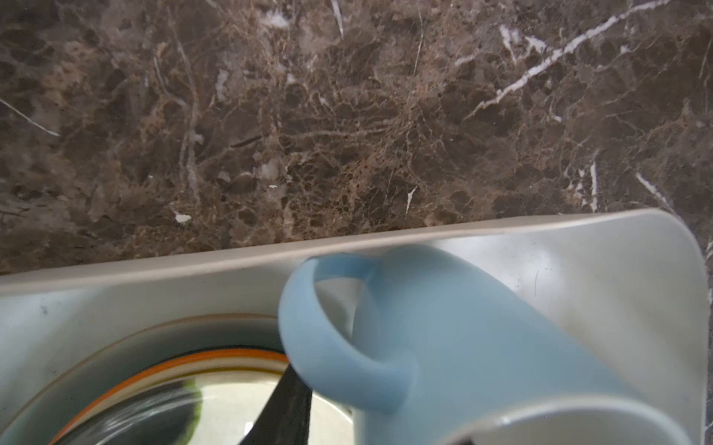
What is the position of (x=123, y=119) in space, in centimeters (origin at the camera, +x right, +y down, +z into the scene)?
(-11.7, -4.9, 12.7)

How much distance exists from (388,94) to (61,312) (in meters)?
0.206

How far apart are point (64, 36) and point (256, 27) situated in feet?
0.291

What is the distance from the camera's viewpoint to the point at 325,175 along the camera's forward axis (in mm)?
154

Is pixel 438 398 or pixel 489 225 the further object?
pixel 489 225

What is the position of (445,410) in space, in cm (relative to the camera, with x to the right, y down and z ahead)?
(2.2, 4.2, 5.9)

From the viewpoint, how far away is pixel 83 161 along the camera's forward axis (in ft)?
0.404

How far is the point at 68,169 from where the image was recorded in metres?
0.122

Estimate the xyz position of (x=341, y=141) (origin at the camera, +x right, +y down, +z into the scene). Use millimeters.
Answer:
(-7, -47, 155)

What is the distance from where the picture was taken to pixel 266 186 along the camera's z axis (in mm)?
145

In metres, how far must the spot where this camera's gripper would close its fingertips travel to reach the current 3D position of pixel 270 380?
0.036

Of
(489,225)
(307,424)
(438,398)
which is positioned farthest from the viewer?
(489,225)

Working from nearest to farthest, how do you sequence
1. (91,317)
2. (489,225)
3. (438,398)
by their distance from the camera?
(438,398)
(91,317)
(489,225)

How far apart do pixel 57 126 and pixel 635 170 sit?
410mm

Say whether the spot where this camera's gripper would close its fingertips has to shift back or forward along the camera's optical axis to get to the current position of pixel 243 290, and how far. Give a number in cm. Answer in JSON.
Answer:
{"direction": "forward", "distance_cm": 4.7}

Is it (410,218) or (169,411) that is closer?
(169,411)

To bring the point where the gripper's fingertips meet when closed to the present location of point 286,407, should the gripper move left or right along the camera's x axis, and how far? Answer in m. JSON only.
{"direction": "left", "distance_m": 0.017}

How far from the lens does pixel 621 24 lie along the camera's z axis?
21.2 cm

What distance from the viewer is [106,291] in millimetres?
124

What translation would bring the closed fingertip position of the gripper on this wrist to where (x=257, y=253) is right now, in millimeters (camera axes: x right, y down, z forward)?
(-54, -35, 48)

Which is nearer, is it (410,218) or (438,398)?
(438,398)

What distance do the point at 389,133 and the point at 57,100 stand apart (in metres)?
0.172

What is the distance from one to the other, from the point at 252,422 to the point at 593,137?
12.02 inches

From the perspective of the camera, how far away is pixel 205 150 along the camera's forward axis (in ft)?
0.448

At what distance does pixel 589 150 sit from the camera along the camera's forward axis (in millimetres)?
209

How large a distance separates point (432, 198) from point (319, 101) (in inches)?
3.73

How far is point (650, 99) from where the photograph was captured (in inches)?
8.85
